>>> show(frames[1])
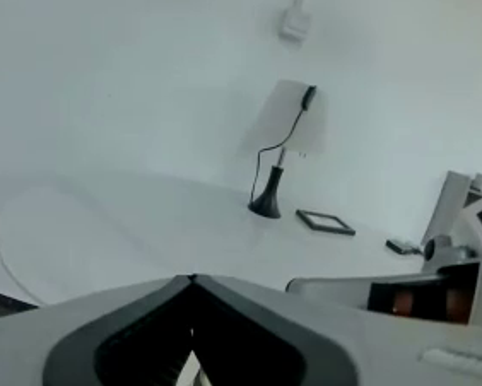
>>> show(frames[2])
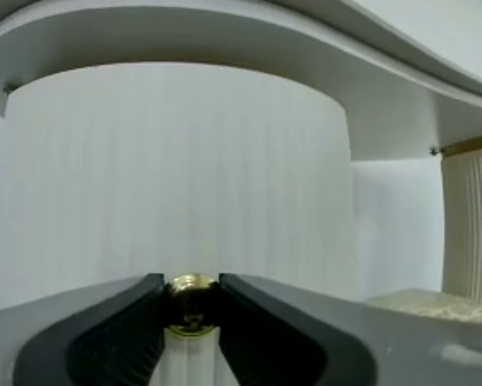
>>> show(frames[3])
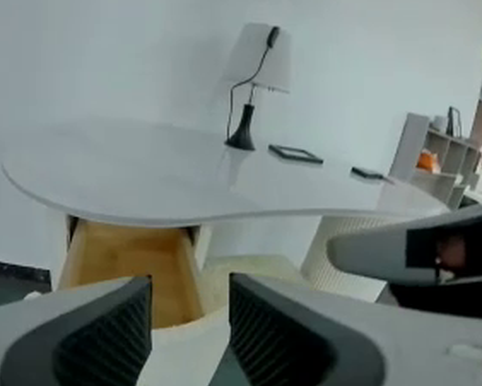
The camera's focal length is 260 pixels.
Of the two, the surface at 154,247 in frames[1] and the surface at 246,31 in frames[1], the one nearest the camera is the surface at 154,247 in frames[1].
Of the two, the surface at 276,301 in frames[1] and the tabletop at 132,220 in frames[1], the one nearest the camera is the surface at 276,301 in frames[1].
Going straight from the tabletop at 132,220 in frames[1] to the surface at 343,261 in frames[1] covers 47.1 cm.
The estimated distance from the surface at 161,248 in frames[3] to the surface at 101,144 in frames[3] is 27.7 cm.
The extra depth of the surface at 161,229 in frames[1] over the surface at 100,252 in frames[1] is 13.2 cm.
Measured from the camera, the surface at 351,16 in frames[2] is 14.4 cm away.
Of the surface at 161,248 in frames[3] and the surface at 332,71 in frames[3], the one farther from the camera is the surface at 332,71 in frames[3].
